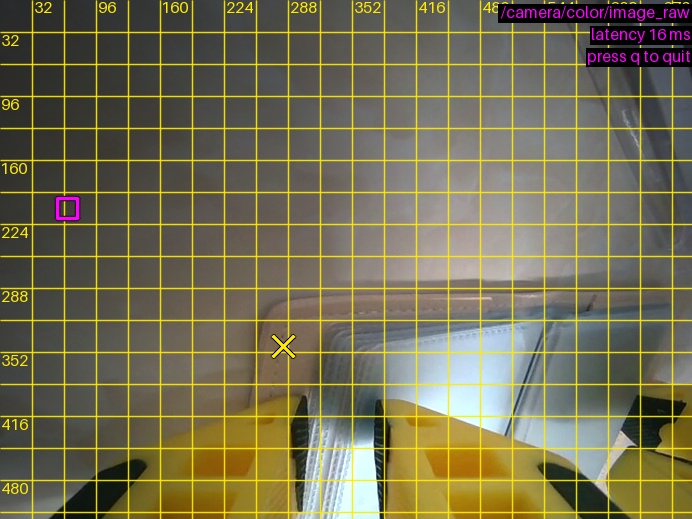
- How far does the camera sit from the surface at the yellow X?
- 8.9 cm.
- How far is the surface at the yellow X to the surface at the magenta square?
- 4.6 cm.
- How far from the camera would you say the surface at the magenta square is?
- 6.3 cm.
